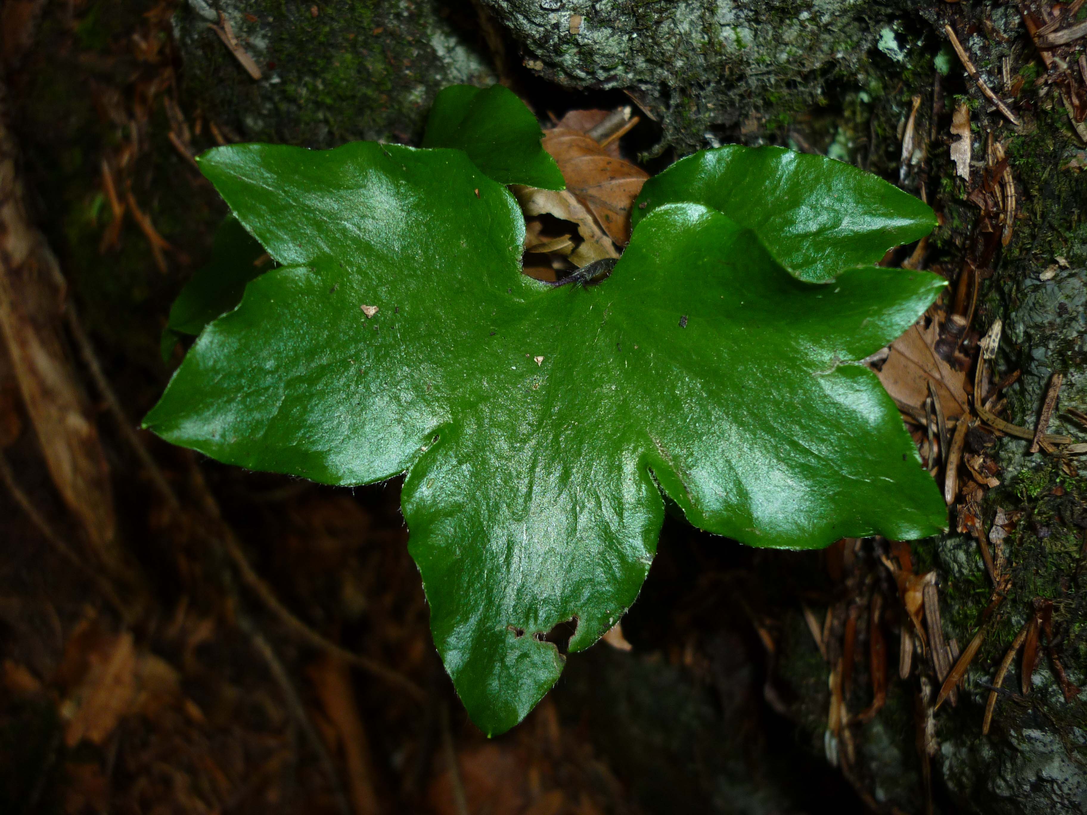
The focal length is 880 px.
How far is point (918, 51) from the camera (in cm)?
12.5
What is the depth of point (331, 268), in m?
0.109
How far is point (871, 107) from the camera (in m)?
0.133
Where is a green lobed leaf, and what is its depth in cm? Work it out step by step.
Pixel: (541, 392)
Edges: (210, 327), (927, 474)
Span in pixels = √((927 - 210)² + (474 - 327)²) = 732 px
True span ≈ 9.2 cm
Depth = focal length · true span / span in pixels = 880 · 9.2 / 732 = 11.1 cm
